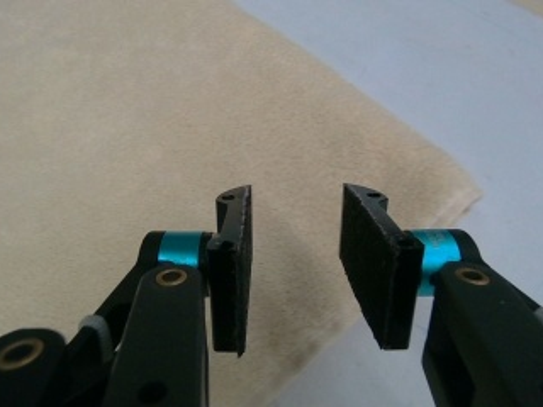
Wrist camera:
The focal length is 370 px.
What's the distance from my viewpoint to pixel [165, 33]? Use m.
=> Estimated at 0.195 metres.
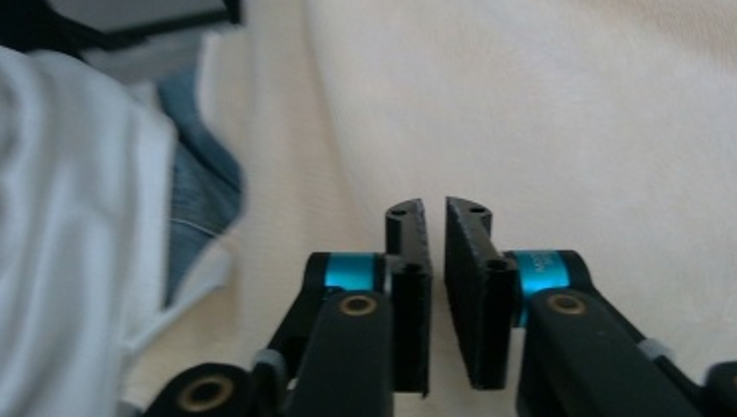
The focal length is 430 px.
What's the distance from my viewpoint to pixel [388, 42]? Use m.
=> Estimated at 0.225 metres.
